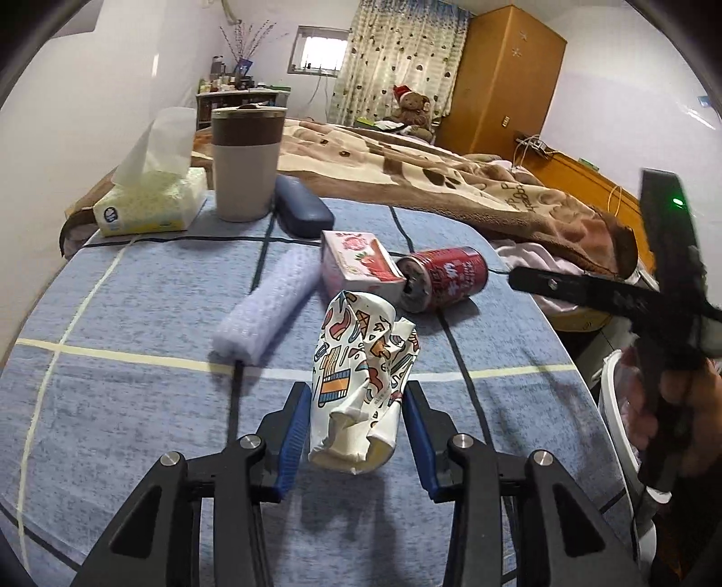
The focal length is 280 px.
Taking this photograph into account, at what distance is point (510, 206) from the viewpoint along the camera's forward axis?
2.769 feet

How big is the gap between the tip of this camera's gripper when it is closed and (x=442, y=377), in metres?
0.089

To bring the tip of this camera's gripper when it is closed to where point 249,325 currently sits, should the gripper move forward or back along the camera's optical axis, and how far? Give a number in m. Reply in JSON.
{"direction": "forward", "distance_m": 0.024}

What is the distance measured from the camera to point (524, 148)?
56.46 inches

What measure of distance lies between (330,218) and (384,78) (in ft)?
8.165

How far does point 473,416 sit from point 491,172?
1.107 m

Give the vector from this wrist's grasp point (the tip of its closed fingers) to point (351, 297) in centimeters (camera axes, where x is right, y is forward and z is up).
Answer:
(-0.3, 0.4, 4.4)

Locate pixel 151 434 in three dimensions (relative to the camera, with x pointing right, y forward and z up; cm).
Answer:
(-11.9, 11.6, -6.7)

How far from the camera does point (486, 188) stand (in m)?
0.884

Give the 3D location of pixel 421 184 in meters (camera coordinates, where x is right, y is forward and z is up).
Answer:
(0.190, 0.755, 0.400)

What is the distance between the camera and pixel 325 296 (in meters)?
0.228

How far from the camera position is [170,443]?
118 millimetres

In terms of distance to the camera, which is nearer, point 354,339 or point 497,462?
point 497,462

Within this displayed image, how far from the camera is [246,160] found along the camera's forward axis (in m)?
0.244

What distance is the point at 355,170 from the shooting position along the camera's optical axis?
0.690 meters

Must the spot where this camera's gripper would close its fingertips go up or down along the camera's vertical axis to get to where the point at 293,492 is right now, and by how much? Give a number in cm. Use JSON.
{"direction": "down", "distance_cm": 5.5}

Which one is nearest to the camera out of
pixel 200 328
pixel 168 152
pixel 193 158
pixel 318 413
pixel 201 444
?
pixel 318 413

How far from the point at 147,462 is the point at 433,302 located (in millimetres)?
227

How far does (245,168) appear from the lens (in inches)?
9.85

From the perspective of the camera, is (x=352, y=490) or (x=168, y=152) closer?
(x=352, y=490)

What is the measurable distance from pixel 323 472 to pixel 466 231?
400 millimetres

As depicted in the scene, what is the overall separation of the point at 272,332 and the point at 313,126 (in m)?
1.280

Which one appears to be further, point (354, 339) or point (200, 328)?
point (200, 328)

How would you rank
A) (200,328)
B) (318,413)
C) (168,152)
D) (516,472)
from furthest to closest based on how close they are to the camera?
1. (168,152)
2. (200,328)
3. (318,413)
4. (516,472)

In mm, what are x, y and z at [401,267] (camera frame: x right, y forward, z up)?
(37, 230, 42)

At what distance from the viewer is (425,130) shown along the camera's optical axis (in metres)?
1.987

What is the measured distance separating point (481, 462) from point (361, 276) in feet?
0.508
